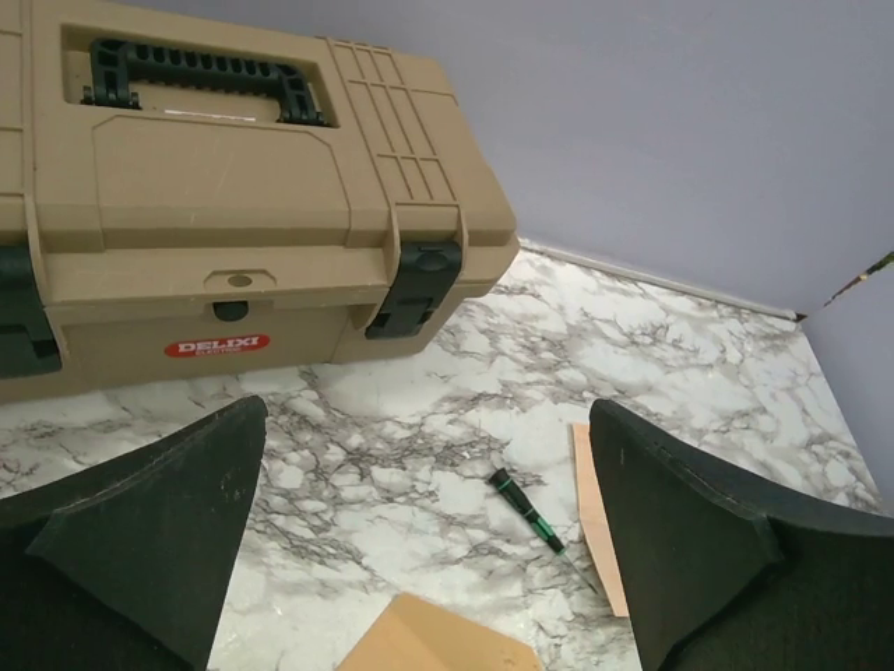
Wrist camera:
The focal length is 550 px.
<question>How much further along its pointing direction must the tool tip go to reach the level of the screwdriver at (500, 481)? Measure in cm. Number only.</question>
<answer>15.7</answer>
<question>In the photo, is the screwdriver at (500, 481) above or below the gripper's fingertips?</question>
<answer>below</answer>
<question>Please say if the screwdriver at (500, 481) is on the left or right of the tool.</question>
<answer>right</answer>
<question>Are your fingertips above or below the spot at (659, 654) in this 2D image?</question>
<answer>above</answer>
